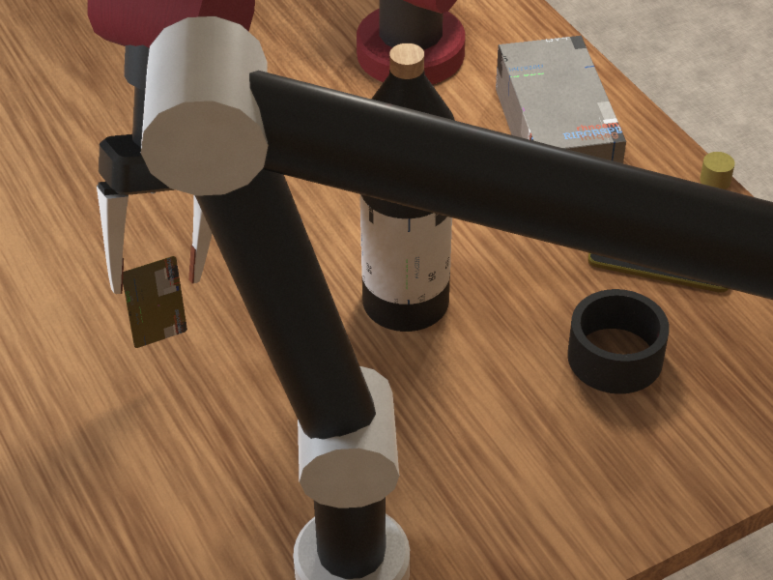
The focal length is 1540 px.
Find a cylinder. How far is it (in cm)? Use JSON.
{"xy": [717, 170], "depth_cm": 165.3}
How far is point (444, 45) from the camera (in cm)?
179.3
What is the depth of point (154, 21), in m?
1.263
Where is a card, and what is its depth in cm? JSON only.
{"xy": [155, 302], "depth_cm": 144.2}
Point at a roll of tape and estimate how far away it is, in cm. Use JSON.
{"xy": [624, 317], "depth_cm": 151.8}
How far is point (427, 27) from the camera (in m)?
1.767
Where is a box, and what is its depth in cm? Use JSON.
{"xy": [558, 97], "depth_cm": 168.0}
